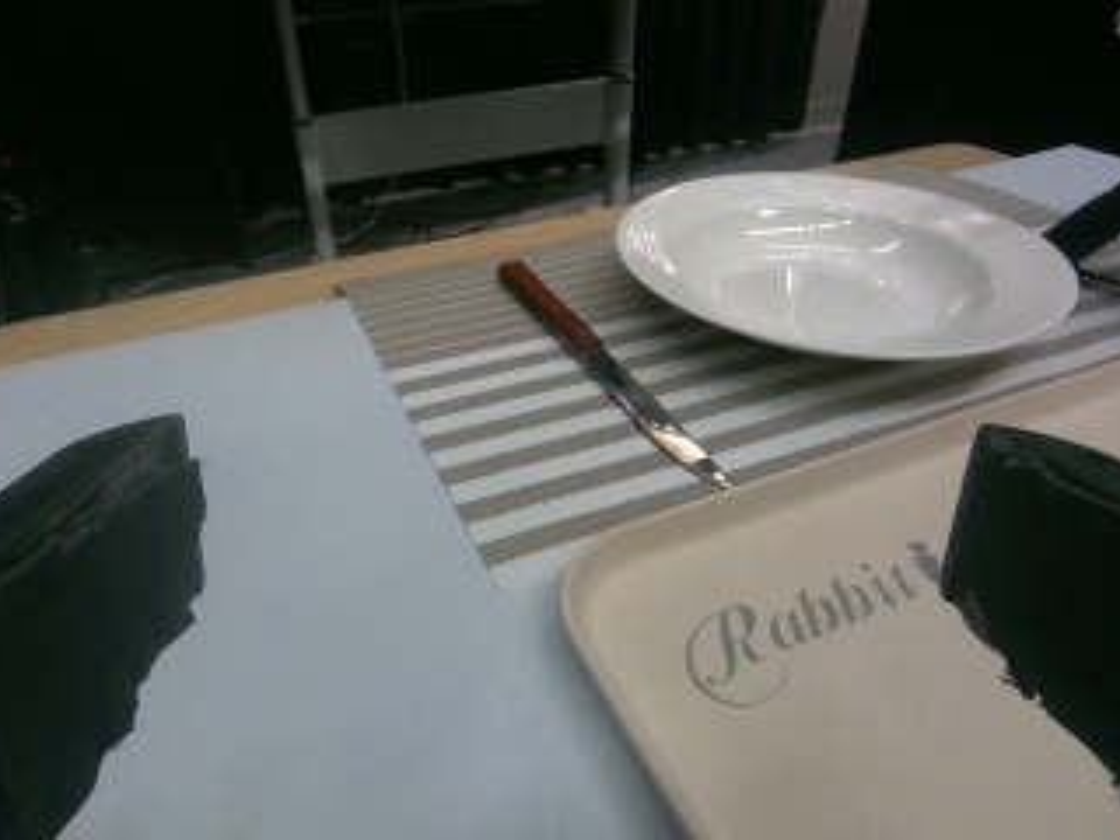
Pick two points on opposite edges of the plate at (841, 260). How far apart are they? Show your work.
Physical size ≈ 20.7 cm
Edges: (616, 236), (1077, 298)
Apparent size = sqrt((1077 - 616)^2 + (298 - 236)^2) = 465 px
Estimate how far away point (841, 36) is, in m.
2.505
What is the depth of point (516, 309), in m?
0.407
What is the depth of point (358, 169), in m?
1.713
